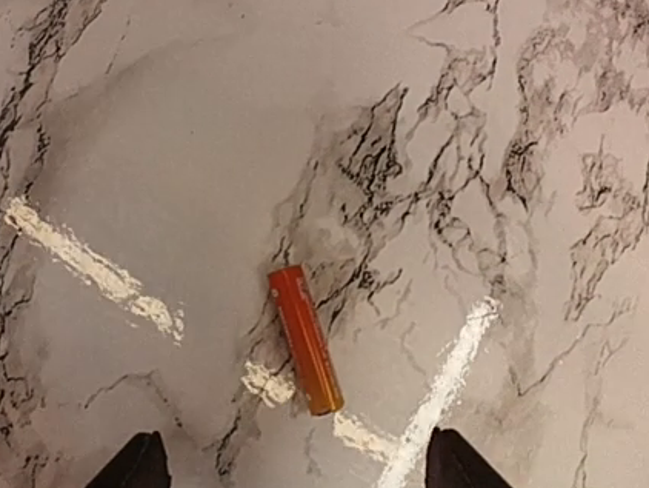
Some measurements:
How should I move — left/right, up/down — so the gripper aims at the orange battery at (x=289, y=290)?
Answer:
2 mm to the left, then 3 mm up
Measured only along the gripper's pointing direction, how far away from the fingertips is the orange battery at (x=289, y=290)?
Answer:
roughly 55 mm
